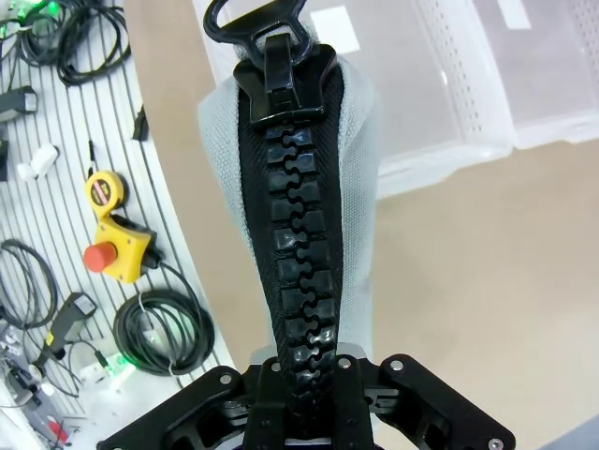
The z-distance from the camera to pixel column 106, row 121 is 0.454 m.
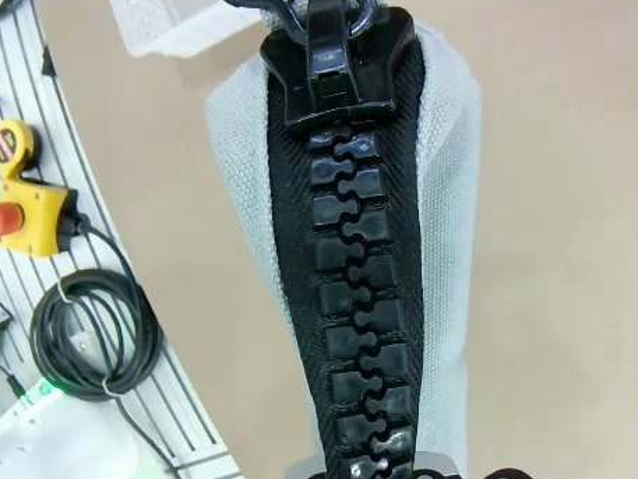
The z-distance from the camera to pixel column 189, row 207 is 0.369 m.
